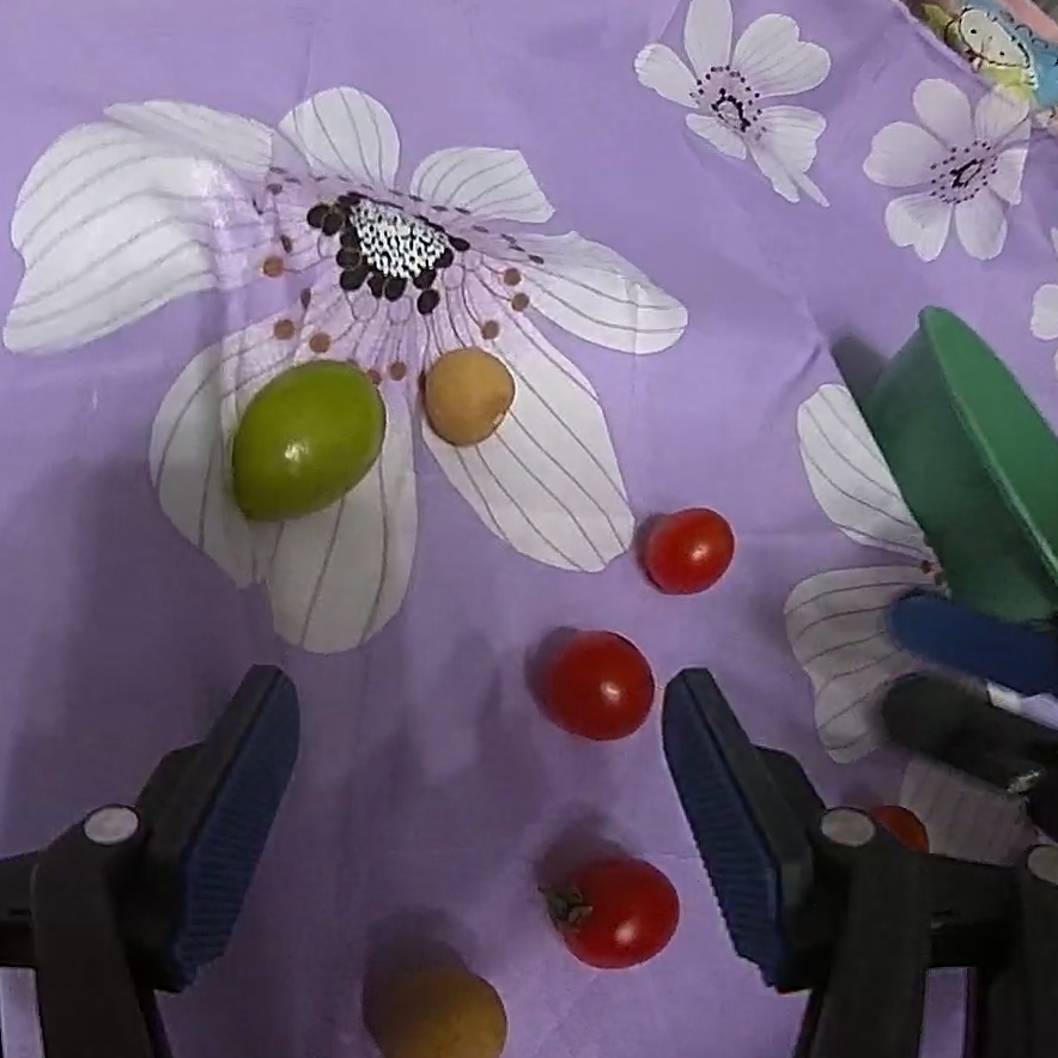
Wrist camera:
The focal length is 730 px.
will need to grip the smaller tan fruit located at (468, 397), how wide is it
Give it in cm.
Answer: 2.6 centimeters.
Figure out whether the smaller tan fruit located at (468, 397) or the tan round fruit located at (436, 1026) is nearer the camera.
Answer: The tan round fruit.
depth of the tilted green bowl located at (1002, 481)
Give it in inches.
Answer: 9.6 inches.
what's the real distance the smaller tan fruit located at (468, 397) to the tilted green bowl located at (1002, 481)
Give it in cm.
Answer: 21.6 centimeters.
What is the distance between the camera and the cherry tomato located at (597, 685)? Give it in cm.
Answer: 17.4 centimeters.
